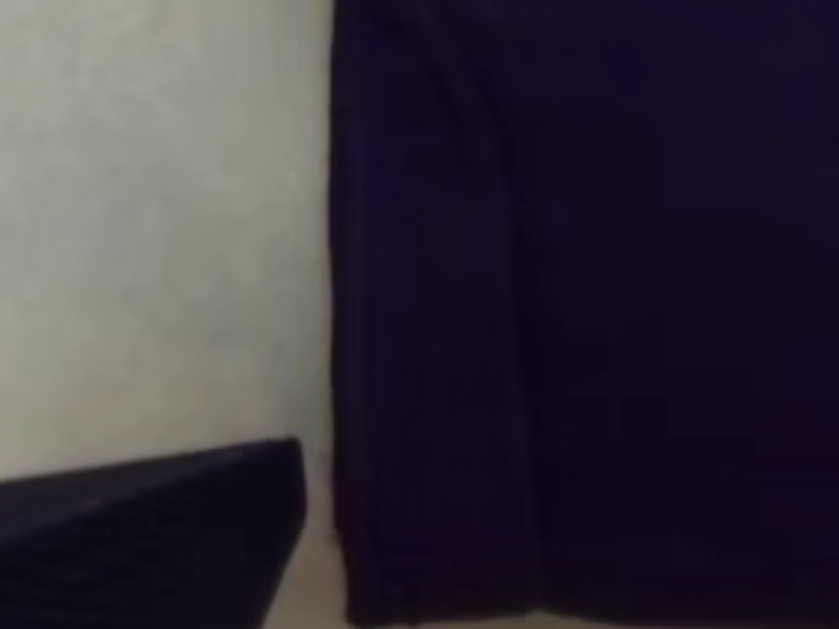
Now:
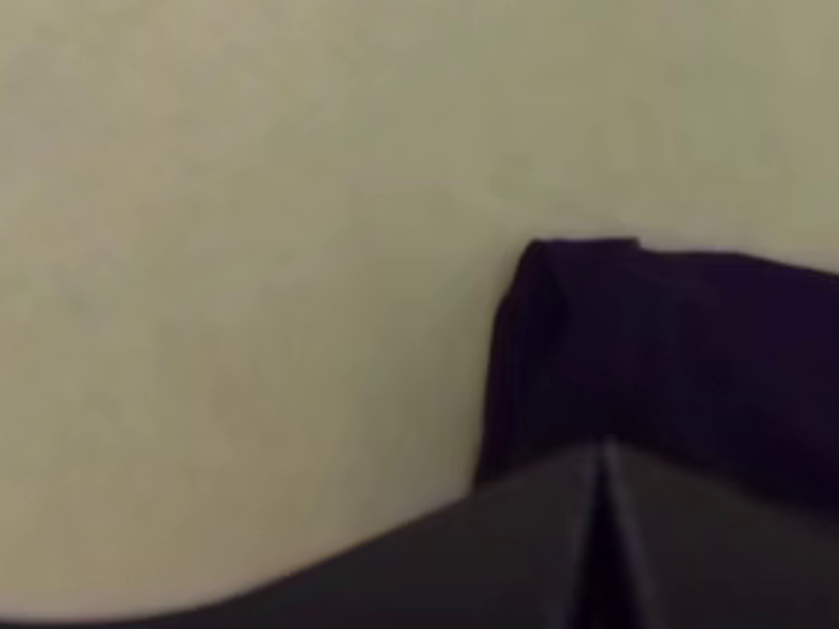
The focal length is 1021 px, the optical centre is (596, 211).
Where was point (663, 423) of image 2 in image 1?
out of view
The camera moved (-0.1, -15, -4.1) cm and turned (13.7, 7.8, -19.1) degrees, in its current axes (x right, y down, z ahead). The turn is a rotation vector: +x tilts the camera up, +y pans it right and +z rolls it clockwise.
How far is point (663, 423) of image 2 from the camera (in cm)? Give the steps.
In image 1: out of view, so can't triangulate
Depth ≈ 23.5 cm
